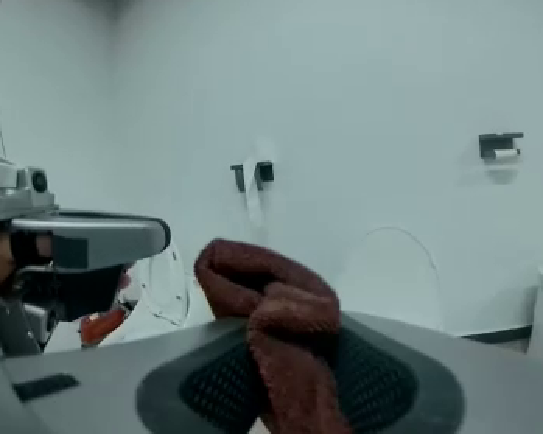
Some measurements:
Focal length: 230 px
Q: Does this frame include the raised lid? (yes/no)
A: yes
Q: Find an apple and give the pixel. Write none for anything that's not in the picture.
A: none
